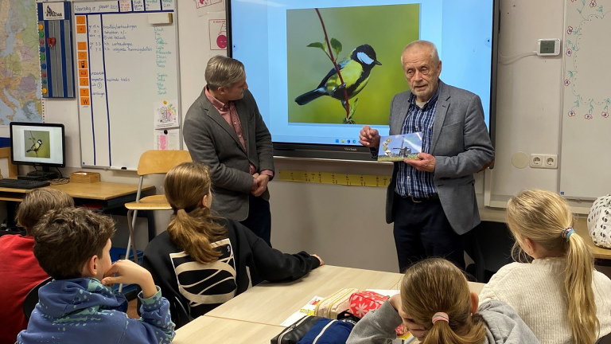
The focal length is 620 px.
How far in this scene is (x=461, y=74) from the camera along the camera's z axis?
11.8ft

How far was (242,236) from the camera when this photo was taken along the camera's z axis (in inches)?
95.8

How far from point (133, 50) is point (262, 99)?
124 centimetres

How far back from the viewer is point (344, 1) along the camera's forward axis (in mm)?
3891

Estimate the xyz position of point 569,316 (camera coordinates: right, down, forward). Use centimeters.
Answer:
(73, 40, 171)

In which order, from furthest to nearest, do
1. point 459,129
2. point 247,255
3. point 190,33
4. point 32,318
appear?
1. point 190,33
2. point 459,129
3. point 247,255
4. point 32,318

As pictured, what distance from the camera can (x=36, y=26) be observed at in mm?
5109

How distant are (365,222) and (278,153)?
75cm

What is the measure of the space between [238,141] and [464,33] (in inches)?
56.2

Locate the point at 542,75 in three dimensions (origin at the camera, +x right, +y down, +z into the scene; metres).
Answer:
(1.34, -0.55, 3.52)

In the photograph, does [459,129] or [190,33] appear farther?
[190,33]

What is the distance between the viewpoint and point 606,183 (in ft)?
11.3

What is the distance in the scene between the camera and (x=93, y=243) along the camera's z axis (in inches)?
66.7

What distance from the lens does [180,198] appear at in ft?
7.78

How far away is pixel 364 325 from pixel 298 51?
2.67 m

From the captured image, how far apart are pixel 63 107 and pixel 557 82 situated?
378 cm

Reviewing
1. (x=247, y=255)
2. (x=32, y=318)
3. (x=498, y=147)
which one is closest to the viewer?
(x=32, y=318)

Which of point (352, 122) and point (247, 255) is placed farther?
point (352, 122)

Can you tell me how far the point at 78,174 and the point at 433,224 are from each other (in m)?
3.13

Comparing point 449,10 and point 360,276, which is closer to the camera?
point 360,276

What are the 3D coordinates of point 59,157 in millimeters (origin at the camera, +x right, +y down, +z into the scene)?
(-2018, -121, 5082)

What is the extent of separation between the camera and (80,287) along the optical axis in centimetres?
162

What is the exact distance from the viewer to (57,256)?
1646 millimetres
